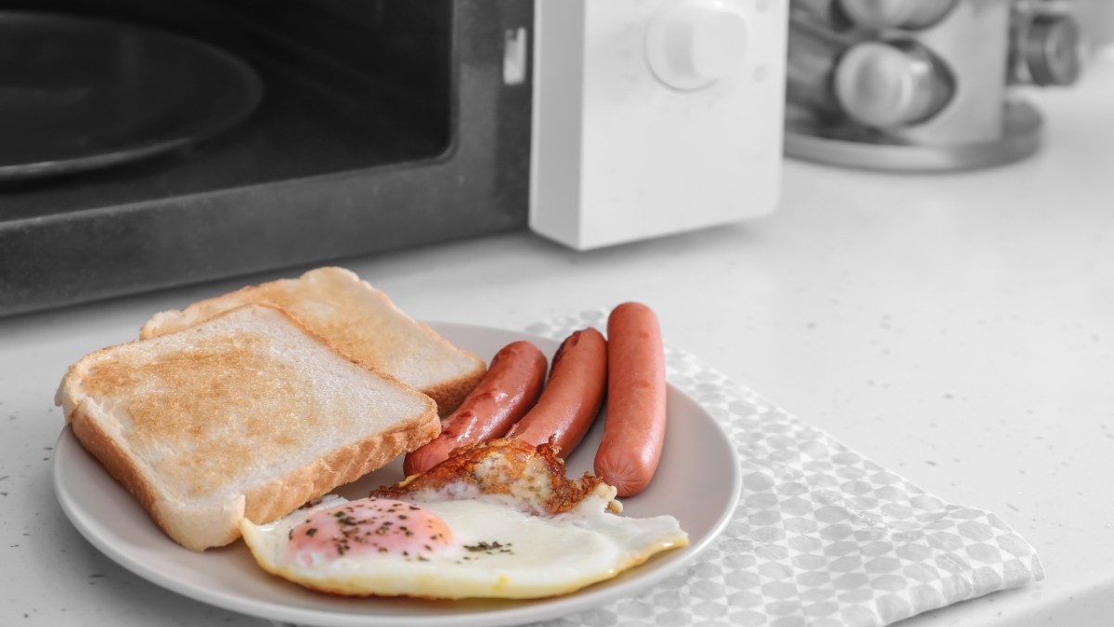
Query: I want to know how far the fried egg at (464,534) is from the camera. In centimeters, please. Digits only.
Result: 68.4
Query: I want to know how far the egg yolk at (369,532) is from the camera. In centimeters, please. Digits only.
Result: 66.7
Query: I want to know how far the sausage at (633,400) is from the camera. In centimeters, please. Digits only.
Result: 77.1
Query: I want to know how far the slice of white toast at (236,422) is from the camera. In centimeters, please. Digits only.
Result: 73.3
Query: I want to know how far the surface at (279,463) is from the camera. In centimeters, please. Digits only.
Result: 71.4
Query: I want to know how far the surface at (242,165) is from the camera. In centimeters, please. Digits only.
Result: 93.4
